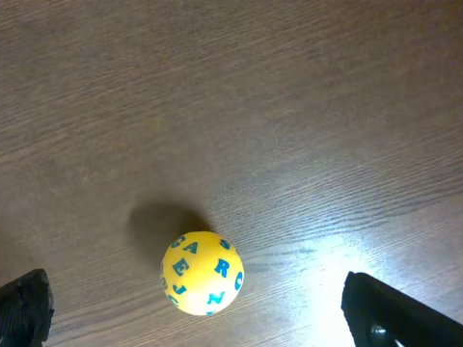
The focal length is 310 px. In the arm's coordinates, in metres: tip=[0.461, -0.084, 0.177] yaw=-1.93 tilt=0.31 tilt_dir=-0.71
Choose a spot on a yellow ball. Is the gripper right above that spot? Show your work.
Yellow ball: pixel (202, 270)
Spot straight below the gripper: (178, 184)
Error right in the image ≈ 0.014 m
Error up in the image ≈ -0.054 m
Image right, in the arm's axes = (cos(yaw), sin(yaw)) = (cos(-1.93), sin(-1.93)) = (-0.352, -0.936)
Image up, in the arm's axes = (-sin(yaw), cos(yaw)) = (0.936, -0.352)
Move = error right × image right + error up × image up = 0.014 × (-0.352, -0.936) + (-0.054) × (0.936, -0.352) = (-0.055, 0.006) m
Target = tip + move = (0.461, -0.084) + (-0.055, 0.006) = (0.406, -0.078) m
Length of the move = √((-0.055)² + 0.006²) = 0.055 m
Lined up (within 0.02 m)? 0.055 ≥ 0.02, so no
